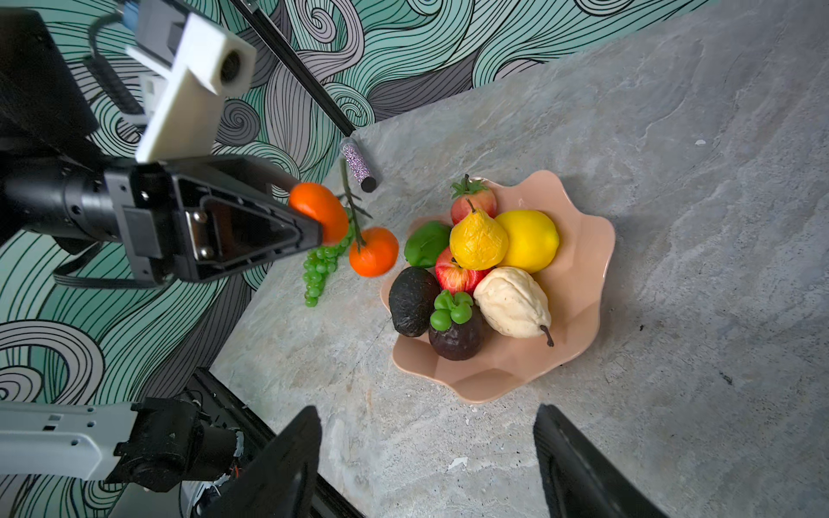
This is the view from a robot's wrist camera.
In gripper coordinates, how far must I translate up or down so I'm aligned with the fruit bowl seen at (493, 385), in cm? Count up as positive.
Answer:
-11.8
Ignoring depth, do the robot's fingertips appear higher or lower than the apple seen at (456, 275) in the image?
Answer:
Lower
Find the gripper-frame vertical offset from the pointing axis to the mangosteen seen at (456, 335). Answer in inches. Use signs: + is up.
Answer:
-4.0
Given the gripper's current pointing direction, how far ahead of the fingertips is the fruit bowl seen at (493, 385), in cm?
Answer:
11.3
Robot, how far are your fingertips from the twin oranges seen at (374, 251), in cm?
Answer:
15.1
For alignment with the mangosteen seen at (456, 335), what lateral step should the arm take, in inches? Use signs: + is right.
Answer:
1.3
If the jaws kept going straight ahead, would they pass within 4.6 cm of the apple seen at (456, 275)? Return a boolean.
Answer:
False
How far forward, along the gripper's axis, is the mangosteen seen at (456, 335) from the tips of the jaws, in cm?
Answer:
15.4
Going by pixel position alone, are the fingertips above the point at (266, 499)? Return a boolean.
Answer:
True
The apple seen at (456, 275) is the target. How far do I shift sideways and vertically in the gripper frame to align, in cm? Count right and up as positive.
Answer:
[3.6, -7.2]
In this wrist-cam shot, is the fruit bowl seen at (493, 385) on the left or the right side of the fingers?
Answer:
right
